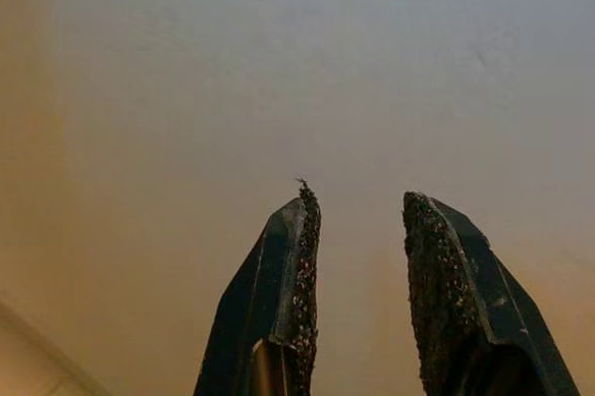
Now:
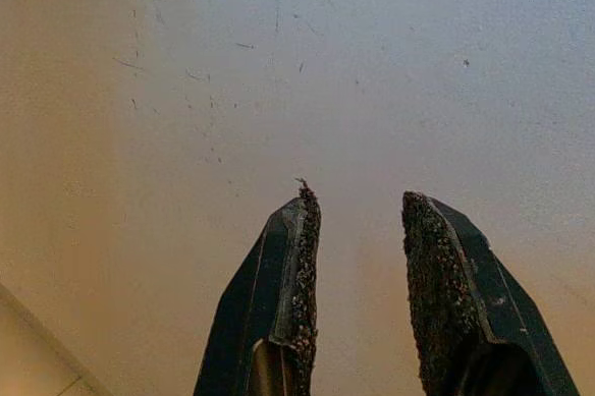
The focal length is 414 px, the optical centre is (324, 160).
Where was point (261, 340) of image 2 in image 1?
on the gripper
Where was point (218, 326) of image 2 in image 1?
on the gripper
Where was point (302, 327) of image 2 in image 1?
on the gripper
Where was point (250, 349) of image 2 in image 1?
on the gripper
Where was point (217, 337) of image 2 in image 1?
on the gripper
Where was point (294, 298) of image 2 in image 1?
on the gripper
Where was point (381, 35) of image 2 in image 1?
out of view
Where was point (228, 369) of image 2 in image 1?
on the gripper
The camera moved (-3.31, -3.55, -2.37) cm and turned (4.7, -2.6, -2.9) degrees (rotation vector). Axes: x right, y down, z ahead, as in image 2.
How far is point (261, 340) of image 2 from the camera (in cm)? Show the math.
In image 1: it moves with the camera, so can't triangulate
Depth ≈ 6.7 cm
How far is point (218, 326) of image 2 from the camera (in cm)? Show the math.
In image 1: it moves with the camera, so can't triangulate
Depth ≈ 7.1 cm
